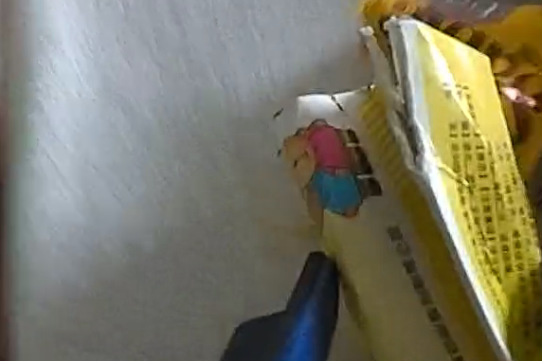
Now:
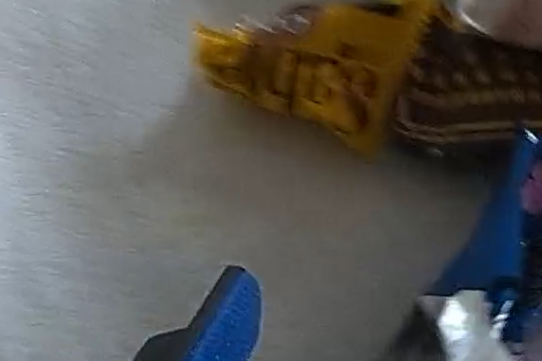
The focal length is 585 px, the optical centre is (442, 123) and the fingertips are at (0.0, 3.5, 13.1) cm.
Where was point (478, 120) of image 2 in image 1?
out of view
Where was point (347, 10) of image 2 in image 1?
[536, 12]
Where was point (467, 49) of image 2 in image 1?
out of view
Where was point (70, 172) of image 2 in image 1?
[166, 134]
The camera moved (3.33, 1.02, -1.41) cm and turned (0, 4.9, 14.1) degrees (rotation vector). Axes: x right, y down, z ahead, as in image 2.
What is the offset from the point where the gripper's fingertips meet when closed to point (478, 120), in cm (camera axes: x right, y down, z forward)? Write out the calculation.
Match in image 1: out of view, so can't triangulate
Estimated depth ~ 18.4 cm
Right of the camera = (x - centre x) * depth / focal length = (478 - 442) * 18.4 / 585 = 1.1 cm
Down from the camera = (y - centre y) * depth / focal length = (120 - 123) * 18.4 / 585 = -0.1 cm
From the fingertips = (right, down, depth) - fingertips = (1.1, -0.1, 18.4) - (0.0, 3.5, 13.1) = (1.1, -3.6, 5.3) cm
Between the fingers? no
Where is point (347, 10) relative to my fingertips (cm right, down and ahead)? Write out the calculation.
Match in image 1: (536, 12)
Lens distortion: small
Corrected for the turn = (536, 12) rotated by (0, -4.9, -14.1) degrees = (456, 0)
Disparity in x = 456 - 347 = 109 px
Pixels from centre = 456 - 442 = 14 px
Depth = (focal length * move right - pixels from centre * move ahead) / disparity = (585 * 3.33 - 14 * (-1.41)) / 109 = (1948.05 - (-19.74)) / 109 = 1967.79 / 109 = 18.1 cm
Right of the camera = (x - centre x) * depth / focal length = (347 - 442) * 18.1 / 585 = -2.9 cm
Down from the camera = (y - centre y) * depth / focal length = (10 - 123) * 18.1 / 585 = -3.5 cm
From the fingertips = (right, down, depth) - fingertips = (-2.9, -3.5, 18.1) - (0.0, 3.5, 13.1) = (-2.9, -7.0, 5.0) cm
Between the fingers? no
